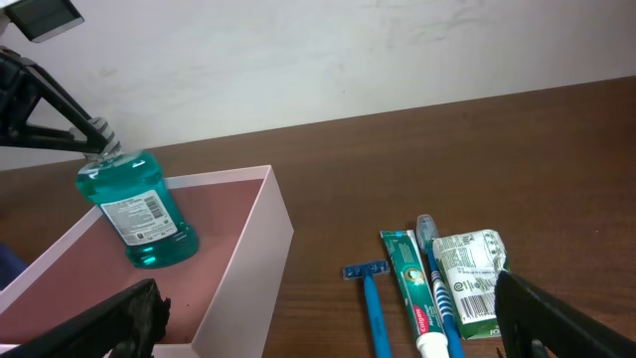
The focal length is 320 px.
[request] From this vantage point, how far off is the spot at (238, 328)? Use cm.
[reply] 22.5cm
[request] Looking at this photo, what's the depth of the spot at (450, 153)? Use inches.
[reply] 17.6in
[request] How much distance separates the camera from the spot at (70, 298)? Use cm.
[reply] 30.4cm
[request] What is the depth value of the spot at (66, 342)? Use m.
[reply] 0.060m
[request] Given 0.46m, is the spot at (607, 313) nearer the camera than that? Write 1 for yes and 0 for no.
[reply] 1
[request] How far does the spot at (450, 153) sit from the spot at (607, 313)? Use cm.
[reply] 25.5cm
